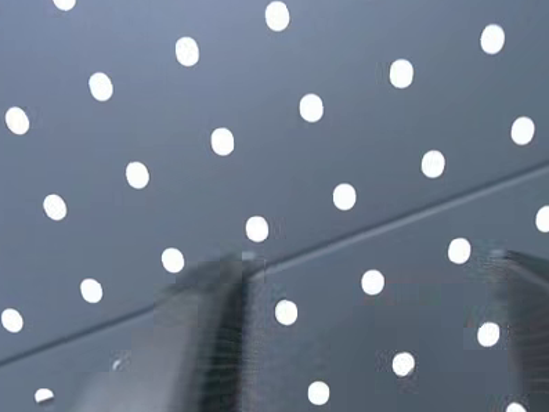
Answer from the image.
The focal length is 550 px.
**The spot at pixel (61, 320) is how far from the camera?**
15.1 centimeters.

**What depth would a depth sensor at the camera report for the spot at pixel (434, 136)?**
13.6 centimeters.

**Say how far the spot at pixel (61, 320) is from the spot at pixel (363, 201).**
8.6 centimeters.

**what is distance of the spot at pixel (69, 137) to the camera**
14.6 centimeters.

**Tell me the distance from the camera to the spot at pixel (335, 304).**
14.1 centimeters.

